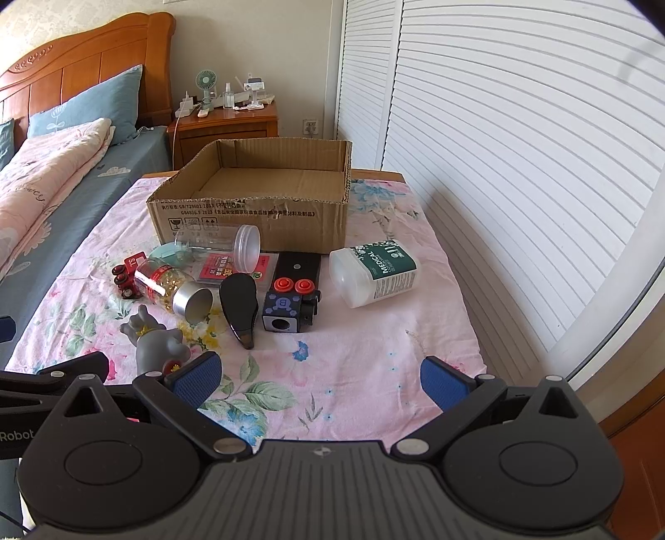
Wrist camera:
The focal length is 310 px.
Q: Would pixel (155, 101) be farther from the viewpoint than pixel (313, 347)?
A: Yes
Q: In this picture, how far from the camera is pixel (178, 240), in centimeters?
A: Approximately 36.1 centimeters
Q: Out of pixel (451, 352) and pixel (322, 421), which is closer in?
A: Pixel (322, 421)
